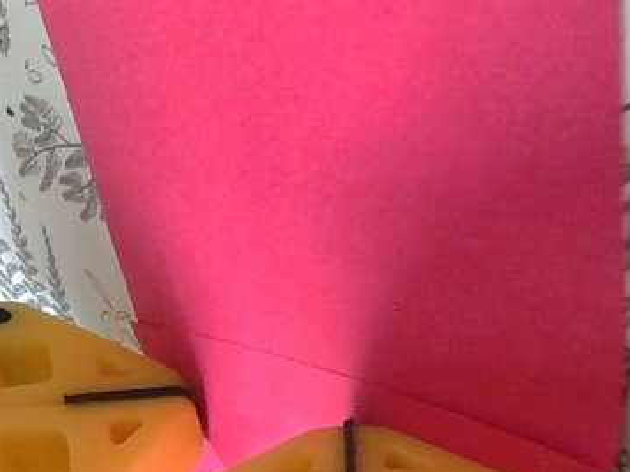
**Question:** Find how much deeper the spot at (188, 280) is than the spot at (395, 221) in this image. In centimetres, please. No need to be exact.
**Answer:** 4

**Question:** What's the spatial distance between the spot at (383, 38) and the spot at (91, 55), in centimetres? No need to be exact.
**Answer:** 6

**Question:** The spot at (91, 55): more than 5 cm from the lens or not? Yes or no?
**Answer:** Yes.

